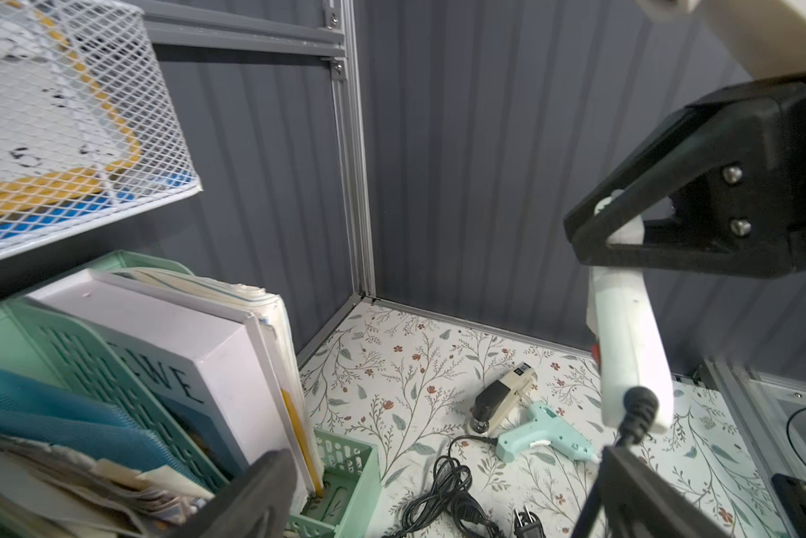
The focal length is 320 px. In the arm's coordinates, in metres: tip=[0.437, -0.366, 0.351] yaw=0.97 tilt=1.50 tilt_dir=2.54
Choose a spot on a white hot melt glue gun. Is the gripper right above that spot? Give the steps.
White hot melt glue gun: pixel (630, 343)
Spot straight below the gripper: below the image
Offset right in the image ~ 0.075 m
Offset up in the image ~ 0.044 m
Image right, in the arm's axes = (cos(yaw), sin(yaw)) = (cos(0.97), sin(0.97)) = (0.565, 0.825)
Image up, in the arm's axes = (-sin(yaw), cos(yaw)) = (-0.825, 0.565)
Move = offset right * image right + offset up * image up = 0.075 * (0.565, 0.825) + 0.044 * (-0.825, 0.565) = (0.006, 0.087) m
New position = tip + move = (0.437, -0.366) + (0.006, 0.087) = (0.443, -0.279) m
Length of the move = sqrt(0.006**2 + 0.087**2) = 0.087 m
Lined up (within 0.02 m)? 0.087 >= 0.02, so no
